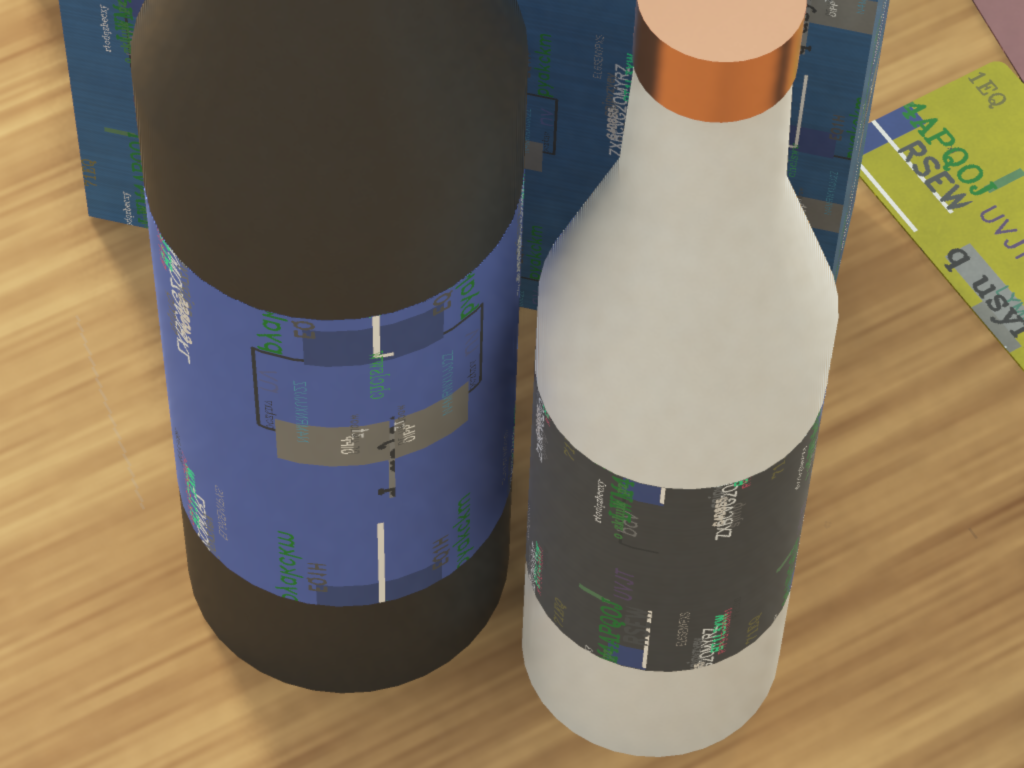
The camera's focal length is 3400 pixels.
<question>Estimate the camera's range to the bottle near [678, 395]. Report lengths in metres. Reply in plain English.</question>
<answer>0.656 metres.</answer>
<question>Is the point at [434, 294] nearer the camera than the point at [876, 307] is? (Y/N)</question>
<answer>Y</answer>
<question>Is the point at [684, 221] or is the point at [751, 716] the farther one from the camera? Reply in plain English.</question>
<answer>My answer is the point at [751, 716].</answer>
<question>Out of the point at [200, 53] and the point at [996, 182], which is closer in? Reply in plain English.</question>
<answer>Pretty sure it's the point at [200, 53].</answer>
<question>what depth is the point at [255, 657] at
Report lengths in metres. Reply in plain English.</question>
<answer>Around 0.781 metres.</answer>
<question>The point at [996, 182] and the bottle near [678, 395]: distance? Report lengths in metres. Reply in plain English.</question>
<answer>Roughly 0.237 metres.</answer>
